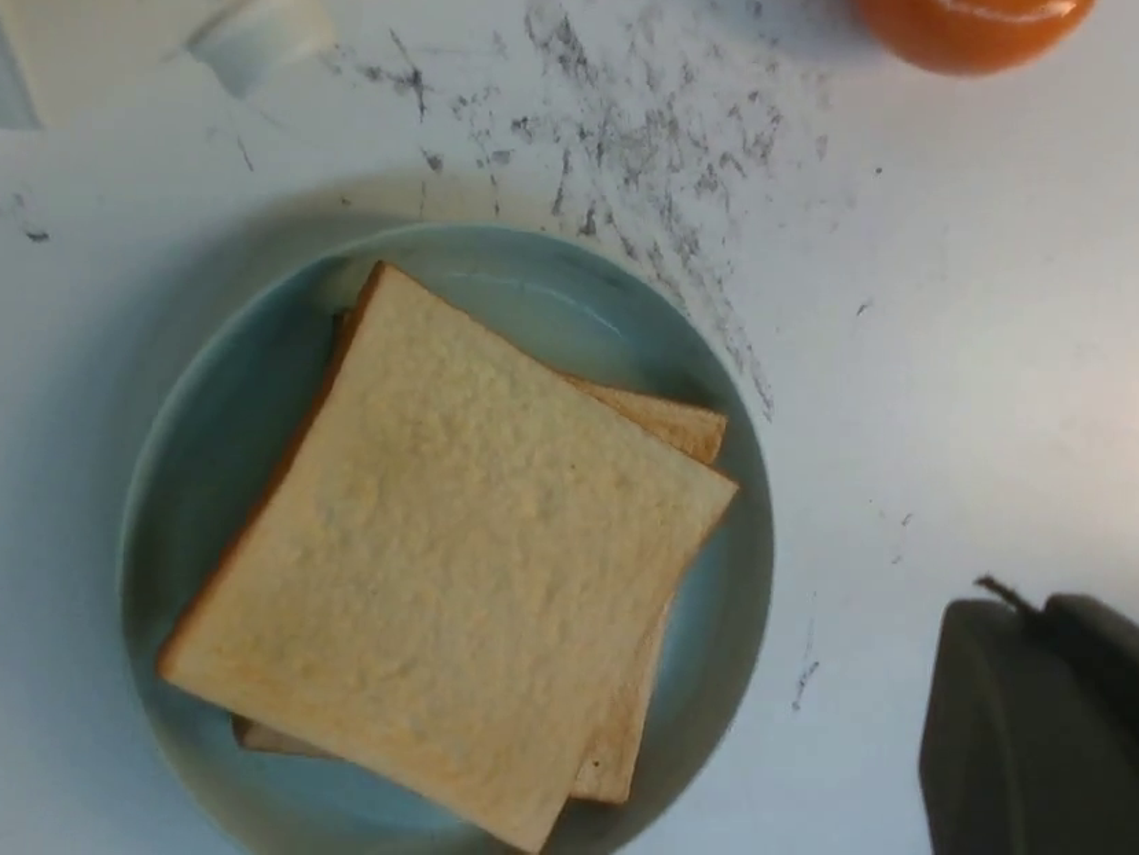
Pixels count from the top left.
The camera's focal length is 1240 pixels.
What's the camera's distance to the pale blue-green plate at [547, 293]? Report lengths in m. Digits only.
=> 0.358
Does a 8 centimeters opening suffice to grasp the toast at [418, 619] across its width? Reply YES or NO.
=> NO
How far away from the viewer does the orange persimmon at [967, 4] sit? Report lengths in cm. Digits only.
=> 34.5
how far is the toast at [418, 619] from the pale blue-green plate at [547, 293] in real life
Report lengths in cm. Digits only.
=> 10.0
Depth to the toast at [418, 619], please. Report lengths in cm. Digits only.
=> 31.9
